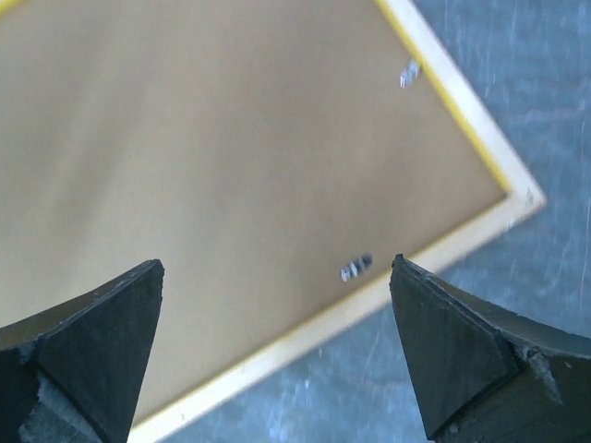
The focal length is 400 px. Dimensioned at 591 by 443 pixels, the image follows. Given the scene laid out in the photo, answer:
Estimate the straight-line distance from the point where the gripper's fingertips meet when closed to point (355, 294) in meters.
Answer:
0.14

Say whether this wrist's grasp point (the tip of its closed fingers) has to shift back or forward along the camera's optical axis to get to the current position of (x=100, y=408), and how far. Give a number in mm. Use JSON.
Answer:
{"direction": "back", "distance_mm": 54}

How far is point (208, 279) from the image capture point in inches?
10.89

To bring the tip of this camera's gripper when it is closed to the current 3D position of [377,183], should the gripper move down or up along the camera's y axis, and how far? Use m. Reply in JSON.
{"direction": "up", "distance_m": 0.044}

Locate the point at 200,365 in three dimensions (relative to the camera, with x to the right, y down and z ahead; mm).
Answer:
(-66, 100, 274)

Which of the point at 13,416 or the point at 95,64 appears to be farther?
the point at 95,64

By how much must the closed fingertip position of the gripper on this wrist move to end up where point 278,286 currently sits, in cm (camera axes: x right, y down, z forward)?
(-0.4, 2.8, 12.6)

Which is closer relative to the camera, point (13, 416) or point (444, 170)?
point (13, 416)

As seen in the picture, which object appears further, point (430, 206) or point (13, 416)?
point (430, 206)

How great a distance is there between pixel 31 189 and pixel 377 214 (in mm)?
248

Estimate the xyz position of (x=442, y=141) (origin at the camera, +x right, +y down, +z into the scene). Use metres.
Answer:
(0.100, -0.054, 0.276)

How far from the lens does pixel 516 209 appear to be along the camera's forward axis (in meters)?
0.27

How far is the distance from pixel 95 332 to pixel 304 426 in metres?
0.22

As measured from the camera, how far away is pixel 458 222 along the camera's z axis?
273 millimetres

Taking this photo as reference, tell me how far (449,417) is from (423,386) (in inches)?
0.66

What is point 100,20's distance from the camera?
11.22 inches

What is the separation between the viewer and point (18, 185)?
0.28 m

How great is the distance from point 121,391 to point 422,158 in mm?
233

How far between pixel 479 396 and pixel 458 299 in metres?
0.03

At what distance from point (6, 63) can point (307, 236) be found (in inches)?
10.12

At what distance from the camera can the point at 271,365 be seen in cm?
27.1

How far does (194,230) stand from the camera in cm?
27.9

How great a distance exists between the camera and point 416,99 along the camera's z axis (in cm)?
27.8

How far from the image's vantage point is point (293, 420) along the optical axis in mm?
272

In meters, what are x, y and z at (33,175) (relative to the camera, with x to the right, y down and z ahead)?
(-0.191, -0.033, 0.281)
